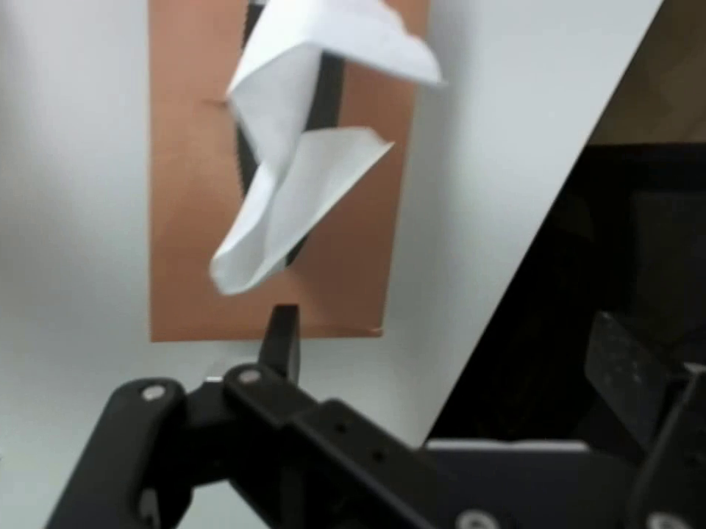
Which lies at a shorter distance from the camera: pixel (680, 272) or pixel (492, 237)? pixel (492, 237)
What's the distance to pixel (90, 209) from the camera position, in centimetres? 34.2 centimetres
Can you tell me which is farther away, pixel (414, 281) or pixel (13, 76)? pixel (414, 281)
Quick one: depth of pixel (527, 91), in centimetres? 38.6 centimetres
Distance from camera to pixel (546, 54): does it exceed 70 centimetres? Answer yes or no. no
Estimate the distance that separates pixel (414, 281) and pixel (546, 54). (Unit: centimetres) 18.6 centimetres
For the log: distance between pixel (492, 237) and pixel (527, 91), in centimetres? 10.9 centimetres
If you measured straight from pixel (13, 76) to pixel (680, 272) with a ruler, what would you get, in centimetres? 53.5 centimetres
